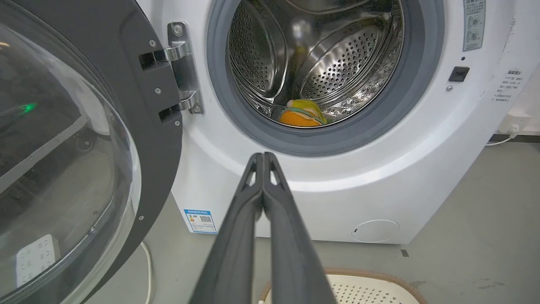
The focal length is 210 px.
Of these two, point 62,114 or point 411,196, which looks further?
point 411,196

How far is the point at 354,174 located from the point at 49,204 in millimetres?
477

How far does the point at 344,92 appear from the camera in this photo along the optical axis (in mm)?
656

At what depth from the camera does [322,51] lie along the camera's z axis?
0.62 metres

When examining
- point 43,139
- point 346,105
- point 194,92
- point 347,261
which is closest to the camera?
point 43,139

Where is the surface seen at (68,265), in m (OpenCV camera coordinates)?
(-0.243, 0.146, 0.242)

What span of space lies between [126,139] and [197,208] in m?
0.31

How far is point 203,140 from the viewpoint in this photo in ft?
1.30

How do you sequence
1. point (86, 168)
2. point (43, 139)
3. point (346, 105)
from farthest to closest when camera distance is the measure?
point (346, 105) → point (86, 168) → point (43, 139)

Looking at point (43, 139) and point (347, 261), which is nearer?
point (43, 139)

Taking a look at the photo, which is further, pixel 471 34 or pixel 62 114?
pixel 471 34

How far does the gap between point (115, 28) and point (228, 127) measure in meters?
0.21

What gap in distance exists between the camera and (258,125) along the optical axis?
1.297ft

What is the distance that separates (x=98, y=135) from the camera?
9.24 inches

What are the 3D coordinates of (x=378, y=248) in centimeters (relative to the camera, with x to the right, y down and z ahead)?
(31.4, 28.5, 56.2)

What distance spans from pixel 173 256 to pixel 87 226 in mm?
360

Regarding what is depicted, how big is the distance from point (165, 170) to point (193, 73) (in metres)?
0.16

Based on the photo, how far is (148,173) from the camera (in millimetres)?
296

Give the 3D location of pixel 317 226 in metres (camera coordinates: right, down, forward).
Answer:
(0.129, 0.200, 0.515)

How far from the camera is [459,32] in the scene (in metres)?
0.26

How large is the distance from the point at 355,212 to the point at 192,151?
1.255 ft

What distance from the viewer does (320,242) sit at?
580mm

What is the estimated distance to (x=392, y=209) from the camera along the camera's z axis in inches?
17.78
